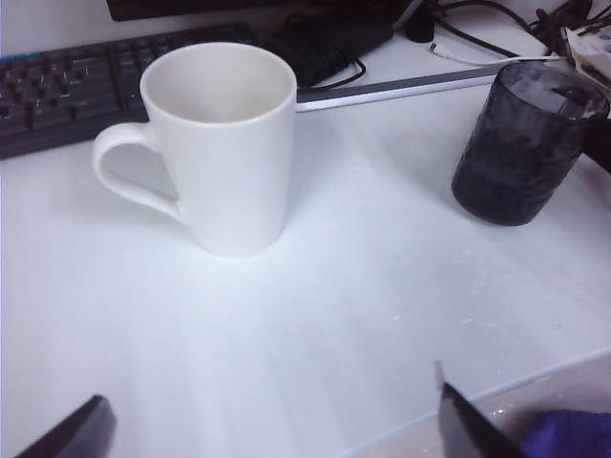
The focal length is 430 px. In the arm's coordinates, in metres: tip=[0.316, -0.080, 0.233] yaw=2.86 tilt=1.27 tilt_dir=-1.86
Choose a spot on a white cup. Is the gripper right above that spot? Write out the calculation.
White cup: pixel (220, 99)
Going straight down, the gripper lands: below the image
Gap right in the image ≈ -0.054 m
Gap up in the image ≈ 0.225 m
Image right, in the arm's axes = (cos(yaw), sin(yaw)) = (cos(2.86), sin(2.86)) = (-0.961, 0.278)
Image up, in the arm's axes = (-sin(yaw), cos(yaw)) = (-0.278, -0.961)
Move = gap right × image right + gap up × image up = -0.054 × (-0.961, 0.278) + 0.225 × (-0.278, -0.961) = (-0.011, -0.231) m
New position = tip + move = (0.316, -0.080) + (-0.011, -0.231) = (0.305, -0.311) m
Distance to move = √((-0.011)² + (-0.231)²) = 0.231 m
Lined up (within 0.02 m)? 0.231 ≥ 0.02, so no
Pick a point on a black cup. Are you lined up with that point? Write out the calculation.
Black cup: pixel (555, 99)
Going straight down, the gripper lands: below the image
Gap right in the image ≈ 0.179 m
Gap up in the image ≈ 0.242 m
Image right, in the arm's axes = (cos(yaw), sin(yaw)) = (cos(2.86), sin(2.86)) = (-0.961, 0.278)
Image up, in the arm's axes = (-sin(yaw), cos(yaw)) = (-0.278, -0.961)
Move = gap right × image right + gap up × image up = 0.179 × (-0.961, 0.278) + 0.242 × (-0.278, -0.961) = (-0.239, -0.183) m
New position = tip + move = (0.316, -0.080) + (-0.239, -0.183) = (0.077, -0.263) m
Distance to move = √((-0.239)² + (-0.183)²) = 0.301 m
Lined up (within 0.02 m)? 0.301 ≥ 0.02, so no
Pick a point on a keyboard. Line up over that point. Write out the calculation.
Keyboard: pixel (62, 95)
Going straight down, the gripper lands: below the image
Gap right in the image ≈ -0.212 m
Gap up in the image ≈ 0.313 m
Image right, in the arm's axes = (cos(yaw), sin(yaw)) = (cos(2.86), sin(2.86)) = (-0.961, 0.278)
Image up, in the arm's axes = (-sin(yaw), cos(yaw)) = (-0.278, -0.961)
Move = gap right × image right + gap up × image up = -0.212 × (-0.961, 0.278) + 0.313 × (-0.278, -0.961) = (0.117, -0.360) m
New position = tip + move = (0.316, -0.080) + (0.117, -0.360) = (0.433, -0.440) m
Distance to move = √(0.117² + (-0.360)²) = 0.379 m
Lined up before moving (within 0.02 m)? 0.379 ≥ 0.02, so no
